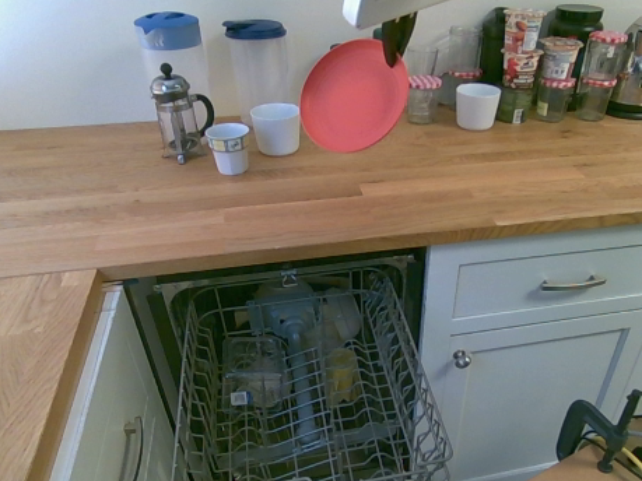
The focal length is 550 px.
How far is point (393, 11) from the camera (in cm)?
79.4
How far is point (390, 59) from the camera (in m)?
0.887
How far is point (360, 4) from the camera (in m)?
0.748
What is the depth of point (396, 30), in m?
0.838
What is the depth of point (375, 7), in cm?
76.8
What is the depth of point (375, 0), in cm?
76.1
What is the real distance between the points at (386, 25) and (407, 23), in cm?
3.2
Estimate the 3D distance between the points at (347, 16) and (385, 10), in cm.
5.5
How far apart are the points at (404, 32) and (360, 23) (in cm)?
10.9
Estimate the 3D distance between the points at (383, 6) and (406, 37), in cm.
9.6
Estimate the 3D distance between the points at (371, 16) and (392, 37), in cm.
7.7
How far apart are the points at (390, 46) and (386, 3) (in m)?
0.093
